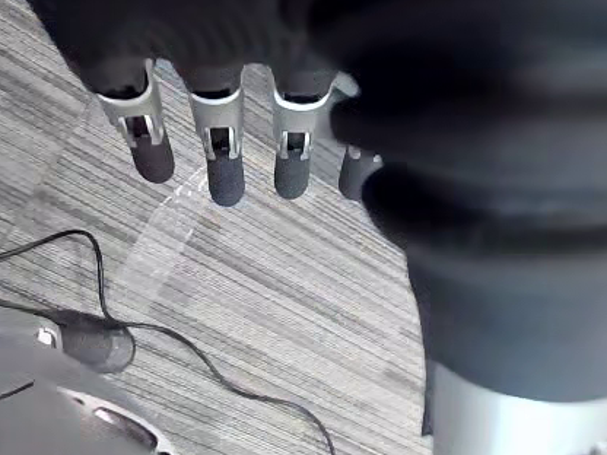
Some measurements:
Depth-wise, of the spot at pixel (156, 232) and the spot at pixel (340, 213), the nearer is the spot at pixel (156, 232).
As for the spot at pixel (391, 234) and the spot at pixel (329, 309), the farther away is the spot at pixel (329, 309).
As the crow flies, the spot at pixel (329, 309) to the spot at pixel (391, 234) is 59.0 cm.
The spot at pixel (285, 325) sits 63.0 cm from the camera.
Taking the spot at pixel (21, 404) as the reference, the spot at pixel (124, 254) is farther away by 40.6 cm.
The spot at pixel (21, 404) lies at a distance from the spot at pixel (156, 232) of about 43.5 cm.
